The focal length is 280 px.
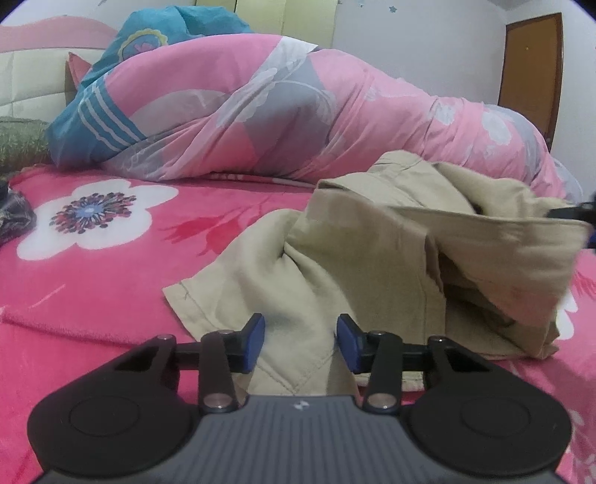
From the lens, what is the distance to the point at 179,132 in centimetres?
38.5

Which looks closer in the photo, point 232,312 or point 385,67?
point 232,312

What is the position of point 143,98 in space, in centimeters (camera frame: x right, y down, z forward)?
(-25.2, -24.9, 34.4)

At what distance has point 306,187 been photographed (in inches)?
17.71

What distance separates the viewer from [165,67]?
330 mm

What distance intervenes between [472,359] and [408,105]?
441mm

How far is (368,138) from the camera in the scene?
39.2 centimetres

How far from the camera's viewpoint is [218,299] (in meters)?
0.186

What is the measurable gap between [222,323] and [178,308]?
0.041 metres

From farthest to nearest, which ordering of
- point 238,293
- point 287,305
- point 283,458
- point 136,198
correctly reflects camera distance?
point 136,198
point 238,293
point 287,305
point 283,458

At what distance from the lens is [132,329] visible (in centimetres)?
16.1

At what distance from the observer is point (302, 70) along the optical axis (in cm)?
35.8

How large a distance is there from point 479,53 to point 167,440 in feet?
9.864

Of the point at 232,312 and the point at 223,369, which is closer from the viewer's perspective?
the point at 223,369

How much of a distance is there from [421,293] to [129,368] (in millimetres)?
173

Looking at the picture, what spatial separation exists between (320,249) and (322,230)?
0.049 ft

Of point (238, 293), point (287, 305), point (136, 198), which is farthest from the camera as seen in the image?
point (136, 198)

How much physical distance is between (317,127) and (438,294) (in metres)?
0.307

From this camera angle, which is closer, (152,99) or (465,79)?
(152,99)

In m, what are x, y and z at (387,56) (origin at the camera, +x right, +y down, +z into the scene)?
(0.730, -1.654, 1.822)

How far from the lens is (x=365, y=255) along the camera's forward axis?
192 millimetres

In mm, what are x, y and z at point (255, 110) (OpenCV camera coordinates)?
(-64, -203, 357)

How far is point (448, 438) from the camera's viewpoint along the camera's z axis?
0.044 m
